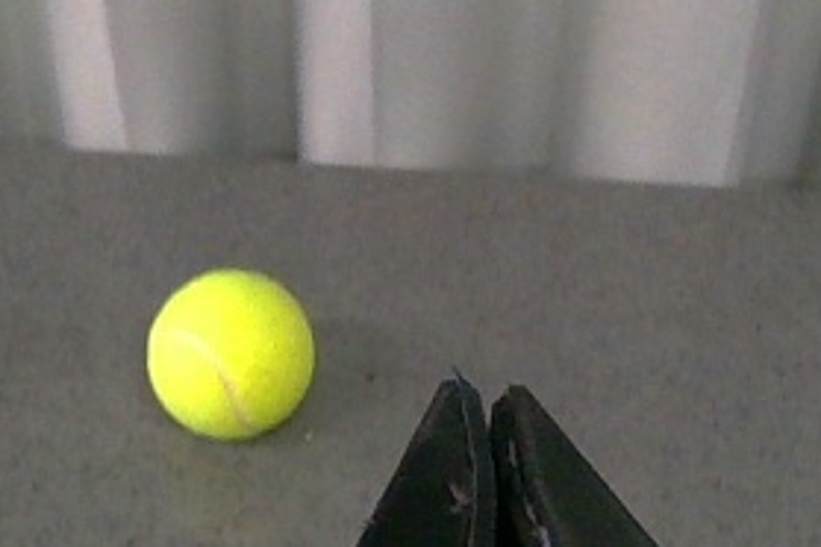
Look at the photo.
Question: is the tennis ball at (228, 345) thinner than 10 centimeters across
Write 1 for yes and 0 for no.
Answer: 1

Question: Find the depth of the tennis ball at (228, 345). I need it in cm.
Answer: 46.4 centimeters

